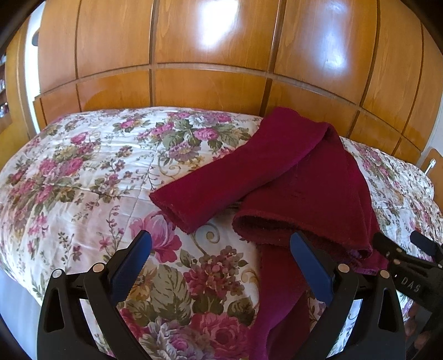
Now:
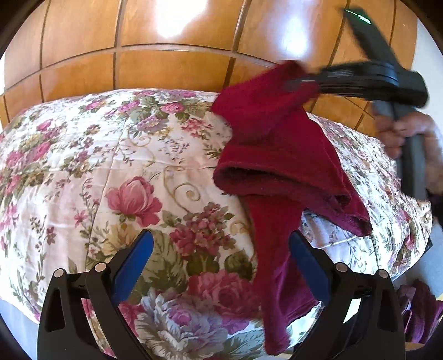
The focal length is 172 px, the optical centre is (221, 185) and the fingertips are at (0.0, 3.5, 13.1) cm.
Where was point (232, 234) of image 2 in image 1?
[243, 281]
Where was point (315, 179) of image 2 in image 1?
[334, 232]
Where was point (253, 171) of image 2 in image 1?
[272, 220]
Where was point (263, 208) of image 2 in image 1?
[276, 259]
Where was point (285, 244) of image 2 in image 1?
[288, 297]
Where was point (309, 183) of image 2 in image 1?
[326, 237]
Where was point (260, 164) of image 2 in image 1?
[279, 214]
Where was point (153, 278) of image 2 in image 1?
[162, 309]
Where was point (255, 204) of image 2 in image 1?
[269, 254]
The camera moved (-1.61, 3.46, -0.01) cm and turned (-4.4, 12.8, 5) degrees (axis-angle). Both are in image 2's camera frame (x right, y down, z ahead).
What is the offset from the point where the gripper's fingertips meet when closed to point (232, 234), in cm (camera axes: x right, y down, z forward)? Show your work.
Match in image 1: (243, 281)
Lens distortion: too large to triangulate
Estimated depth ≈ 15.5 cm
Right of the camera = (x − centre x) × depth ÷ focal length = (232 − 221) × 15.5 ÷ 172 = 1.0 cm
Down from the camera = (y − centre y) × depth ÷ focal length = (234 − 185) × 15.5 ÷ 172 = 4.4 cm
From the fingertips = (right, down, depth) − fingertips = (1.0, 4.4, 15.5) − (0.0, 3.5, 13.1) = (1.0, 0.9, 2.4) cm
Between the fingers? no
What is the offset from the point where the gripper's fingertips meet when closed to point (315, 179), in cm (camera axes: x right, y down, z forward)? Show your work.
Match in image 1: (334, 232)
Lens distortion: too large to triangulate
Estimated depth ≈ 16.4 cm
Right of the camera ≈ 10.0 cm
Down from the camera ≈ -0.7 cm
From the fingertips = (right, down, depth) − fingertips = (10.0, -0.7, 16.4) − (0.0, 3.5, 13.1) = (10.0, -4.2, 3.3) cm
Between the fingers? no
